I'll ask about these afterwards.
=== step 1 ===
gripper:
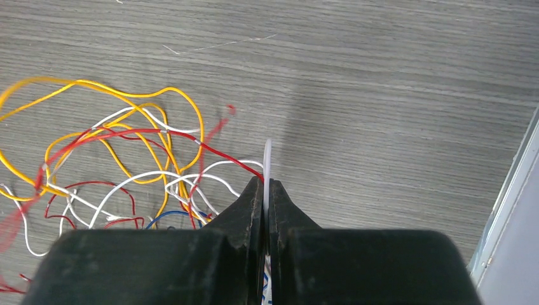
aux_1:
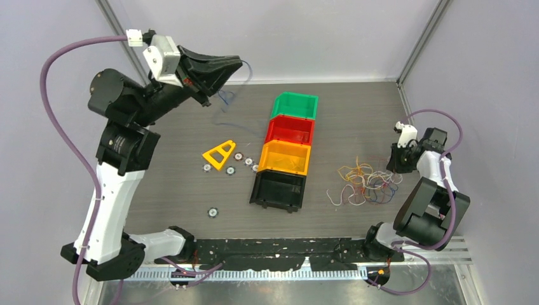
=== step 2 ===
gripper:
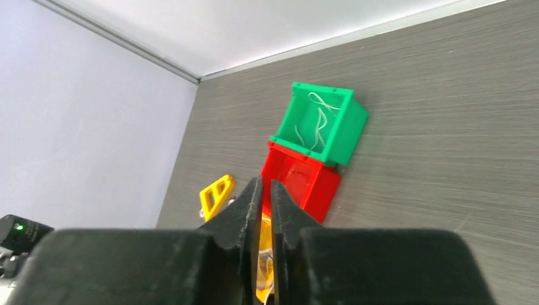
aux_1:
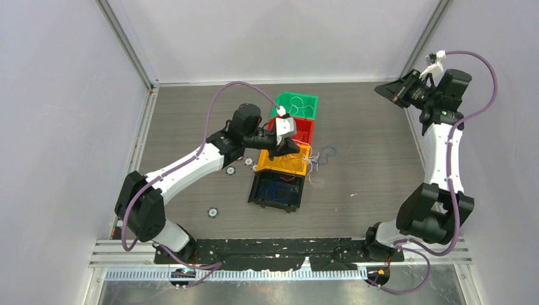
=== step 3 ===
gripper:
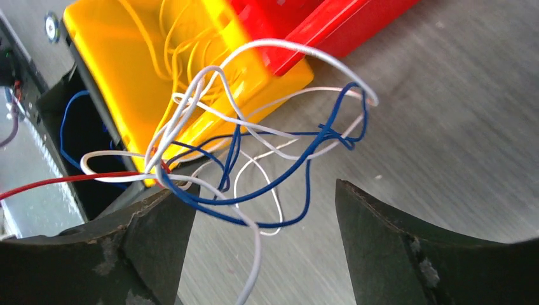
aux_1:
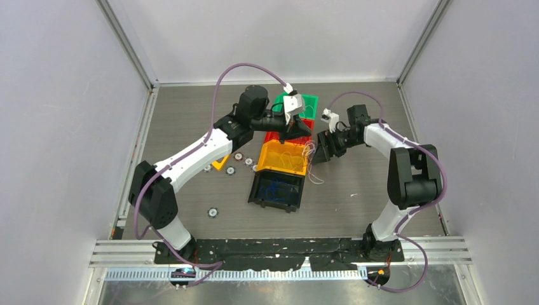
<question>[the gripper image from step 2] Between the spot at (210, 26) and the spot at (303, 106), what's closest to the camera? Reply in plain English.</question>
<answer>The spot at (303, 106) sits closer.</answer>
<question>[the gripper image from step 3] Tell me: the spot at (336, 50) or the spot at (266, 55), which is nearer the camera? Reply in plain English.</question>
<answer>Pretty sure it's the spot at (266, 55).</answer>
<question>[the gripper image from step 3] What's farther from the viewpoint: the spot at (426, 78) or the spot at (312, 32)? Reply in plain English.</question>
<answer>The spot at (426, 78) is further away.</answer>
